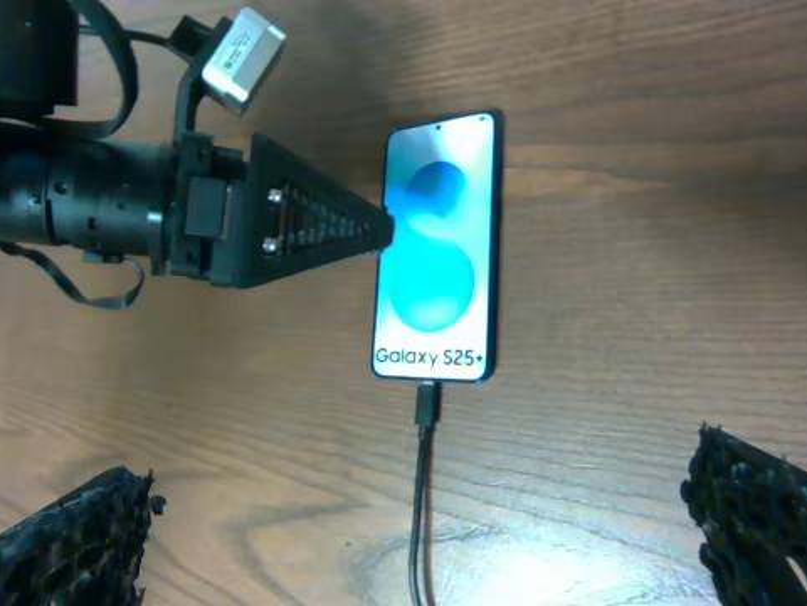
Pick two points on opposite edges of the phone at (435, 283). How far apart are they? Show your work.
Actual size ≈ 15.7 cm
Edges: (432, 380), (441, 119)
Size in the image = √((441 − 432)² + (380 − 119)²) = 261 px
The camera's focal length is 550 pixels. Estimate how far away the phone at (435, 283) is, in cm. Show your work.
Depth = focal length × actual size ÷ size in the image = 550 × 15.7 ÷ 261 = 33.1 cm
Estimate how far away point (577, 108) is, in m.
0.30
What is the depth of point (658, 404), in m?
0.26
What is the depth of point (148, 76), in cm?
50.7
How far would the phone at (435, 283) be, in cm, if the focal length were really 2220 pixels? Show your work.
Depth = focal length × actual size ÷ size in the image = 2220 × 15.7 ÷ 261 = 133.5 cm
